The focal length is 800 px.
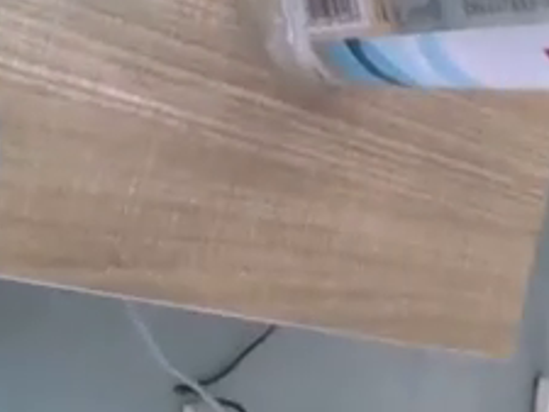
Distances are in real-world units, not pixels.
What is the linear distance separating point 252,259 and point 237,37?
8.1 centimetres

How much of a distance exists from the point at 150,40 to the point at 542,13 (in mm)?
133

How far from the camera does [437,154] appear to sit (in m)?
0.332

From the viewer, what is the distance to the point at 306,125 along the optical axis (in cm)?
29.9

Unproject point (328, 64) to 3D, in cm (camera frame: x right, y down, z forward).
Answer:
(1.7, -4.7, 26.1)

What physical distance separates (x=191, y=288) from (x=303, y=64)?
8.9 centimetres

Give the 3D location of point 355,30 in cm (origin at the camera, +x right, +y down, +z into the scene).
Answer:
(2.4, -5.2, 23.6)

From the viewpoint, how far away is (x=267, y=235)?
29.8cm

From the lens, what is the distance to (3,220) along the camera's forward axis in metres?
0.251

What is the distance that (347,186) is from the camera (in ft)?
1.026

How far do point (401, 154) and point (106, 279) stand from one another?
0.421ft

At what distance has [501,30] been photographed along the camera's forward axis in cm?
19.3

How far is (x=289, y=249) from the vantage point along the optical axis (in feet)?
0.996

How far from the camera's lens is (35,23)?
0.804ft

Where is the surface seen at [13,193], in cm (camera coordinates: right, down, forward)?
(-8.3, -0.4, 25.1)

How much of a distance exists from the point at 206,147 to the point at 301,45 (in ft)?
0.164

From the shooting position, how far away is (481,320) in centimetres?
35.8

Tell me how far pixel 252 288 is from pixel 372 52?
10.5cm
